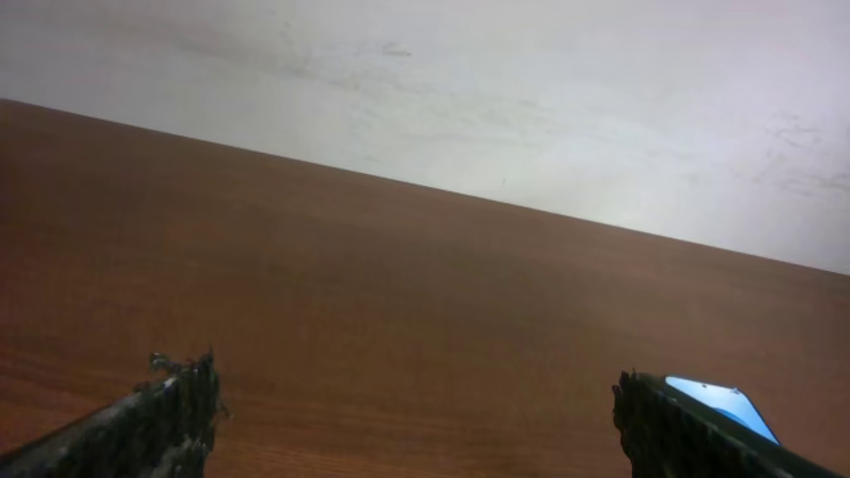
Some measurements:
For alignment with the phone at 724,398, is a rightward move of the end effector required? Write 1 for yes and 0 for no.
1
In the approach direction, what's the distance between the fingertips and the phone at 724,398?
Still 7.7 in.
